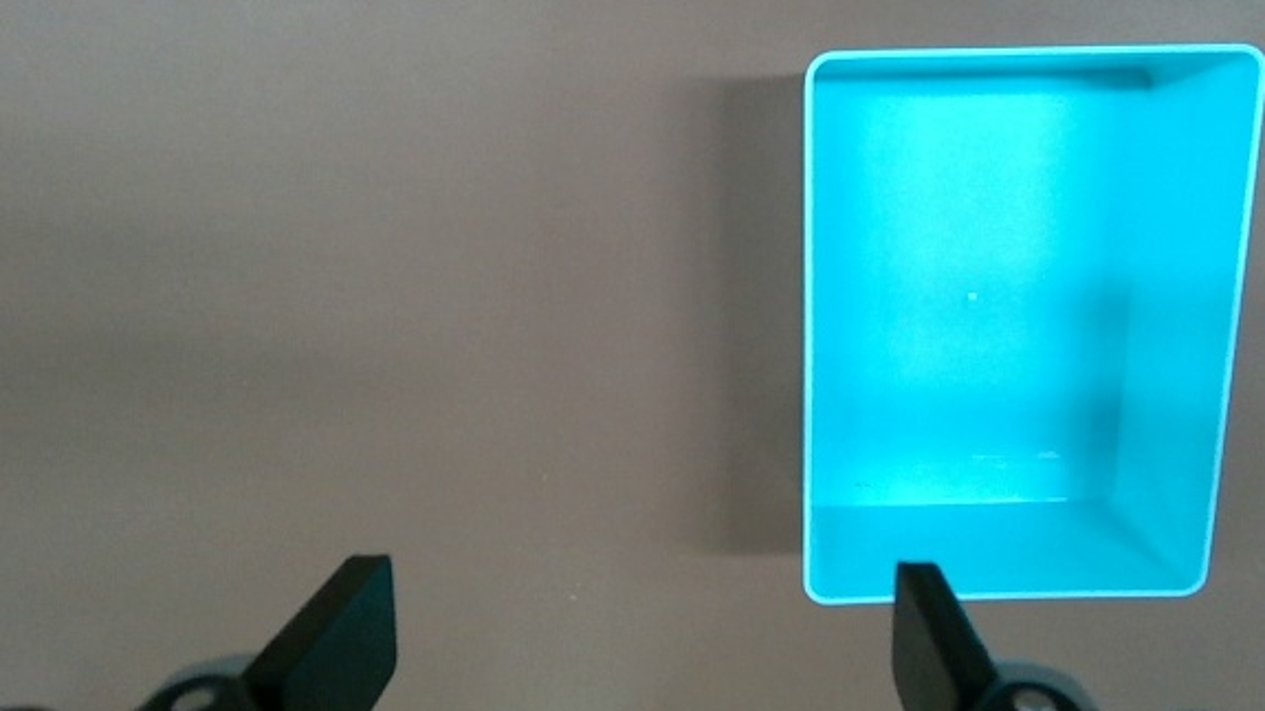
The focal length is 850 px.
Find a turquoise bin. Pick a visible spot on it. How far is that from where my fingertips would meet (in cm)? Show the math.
Where the fingertips would meet: at (653, 579), depth ≈ 16.4 cm
Turquoise bin: at (1028, 216), depth ≈ 55.7 cm
Ahead = object depth − fingertip depth = 55.7 − 16.4 = 39.3 cm
Right of the fingertips ≈ 22.0 cm
Down from the fingertips ≈ -9.4 cm
Distance = √(ahead² + right² + down²) = √(39.3² + 22.0² + (-9.4)²) = 46.0 cm
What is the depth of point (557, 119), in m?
0.546
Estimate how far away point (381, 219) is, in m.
0.560
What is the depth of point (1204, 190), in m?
0.486
